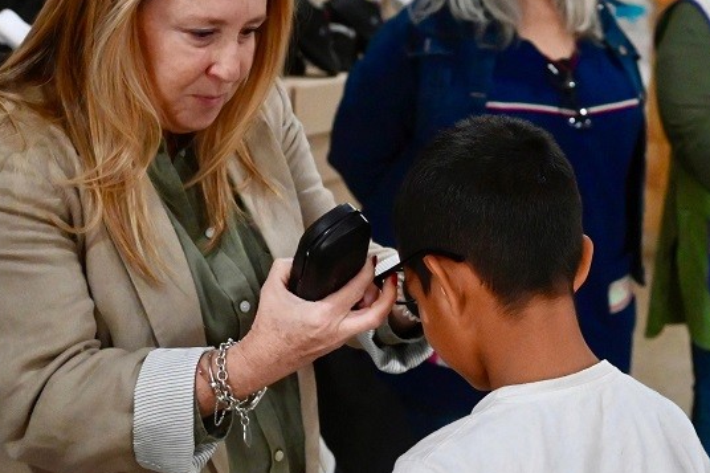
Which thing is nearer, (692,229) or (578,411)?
(578,411)

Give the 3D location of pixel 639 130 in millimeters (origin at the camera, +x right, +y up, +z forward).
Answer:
(506, 189, 2609)

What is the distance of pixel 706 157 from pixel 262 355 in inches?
62.7

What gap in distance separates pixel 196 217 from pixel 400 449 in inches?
80.0

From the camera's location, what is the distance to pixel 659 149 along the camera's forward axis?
640 cm

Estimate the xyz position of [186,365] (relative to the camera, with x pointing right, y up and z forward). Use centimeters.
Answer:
(-15, -12, 137)

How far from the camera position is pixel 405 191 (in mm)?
1367

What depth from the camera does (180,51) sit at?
4.79 ft

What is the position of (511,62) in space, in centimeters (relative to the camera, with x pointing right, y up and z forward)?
(27, 30, 252)

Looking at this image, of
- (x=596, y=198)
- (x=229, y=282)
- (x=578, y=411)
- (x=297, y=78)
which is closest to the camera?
(x=578, y=411)

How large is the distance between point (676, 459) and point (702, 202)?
5.25ft

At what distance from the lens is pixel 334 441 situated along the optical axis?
11.2ft

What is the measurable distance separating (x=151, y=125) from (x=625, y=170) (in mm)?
1302

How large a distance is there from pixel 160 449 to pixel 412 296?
10.7 inches

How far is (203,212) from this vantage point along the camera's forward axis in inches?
62.8

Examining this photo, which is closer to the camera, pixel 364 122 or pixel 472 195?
pixel 472 195

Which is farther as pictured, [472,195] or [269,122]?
[269,122]

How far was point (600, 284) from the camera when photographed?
256cm

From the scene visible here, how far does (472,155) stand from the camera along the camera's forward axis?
4.39 ft

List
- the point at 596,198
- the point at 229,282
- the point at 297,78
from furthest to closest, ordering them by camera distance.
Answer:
the point at 297,78 > the point at 596,198 > the point at 229,282

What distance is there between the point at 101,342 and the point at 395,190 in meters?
1.18

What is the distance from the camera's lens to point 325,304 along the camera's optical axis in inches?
54.7

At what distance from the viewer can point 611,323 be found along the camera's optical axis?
259 centimetres
